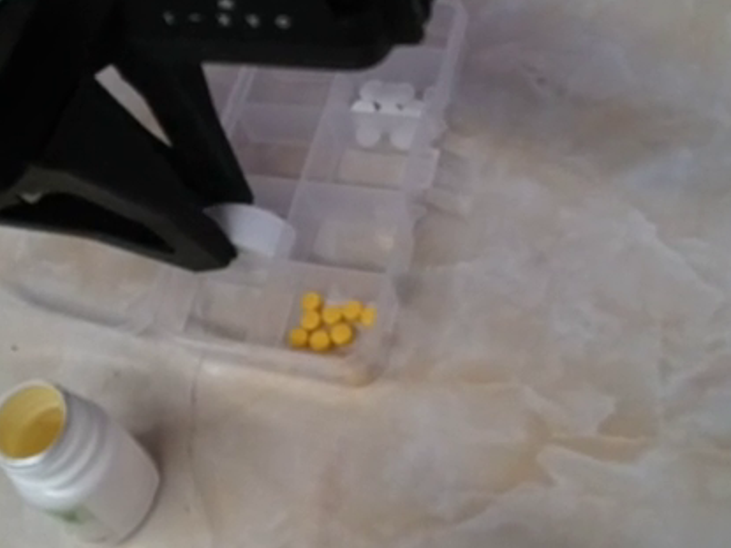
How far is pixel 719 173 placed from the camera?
24.4 cm

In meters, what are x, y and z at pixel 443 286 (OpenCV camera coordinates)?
(0.021, 0.003, 0.246)

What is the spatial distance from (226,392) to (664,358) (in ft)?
0.383

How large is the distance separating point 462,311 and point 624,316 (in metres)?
0.043

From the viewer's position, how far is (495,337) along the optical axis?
0.235 metres

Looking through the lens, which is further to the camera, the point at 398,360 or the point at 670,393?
the point at 398,360

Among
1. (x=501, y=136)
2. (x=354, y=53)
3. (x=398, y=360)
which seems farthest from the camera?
(x=501, y=136)

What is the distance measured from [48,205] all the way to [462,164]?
4.66 inches

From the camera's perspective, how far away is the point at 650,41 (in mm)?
270

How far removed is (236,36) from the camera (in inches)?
5.53

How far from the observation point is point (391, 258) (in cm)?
25.3

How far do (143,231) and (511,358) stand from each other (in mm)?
101

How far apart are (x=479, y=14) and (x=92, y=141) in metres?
0.157

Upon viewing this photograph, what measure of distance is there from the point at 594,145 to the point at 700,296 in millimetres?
56

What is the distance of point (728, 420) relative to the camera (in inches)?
8.33

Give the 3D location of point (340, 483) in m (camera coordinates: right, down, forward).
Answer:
(-0.006, 0.053, 0.226)

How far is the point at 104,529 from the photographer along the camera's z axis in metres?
0.219

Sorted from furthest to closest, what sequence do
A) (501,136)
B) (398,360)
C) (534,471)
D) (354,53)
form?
(501,136) > (398,360) > (534,471) > (354,53)

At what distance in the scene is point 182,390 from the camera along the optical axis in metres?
0.248

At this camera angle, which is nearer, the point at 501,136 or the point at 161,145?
the point at 161,145

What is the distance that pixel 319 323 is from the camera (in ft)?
0.809

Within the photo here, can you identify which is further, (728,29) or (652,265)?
(728,29)

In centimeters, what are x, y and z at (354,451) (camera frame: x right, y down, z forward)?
(-0.3, 4.6, 22.9)
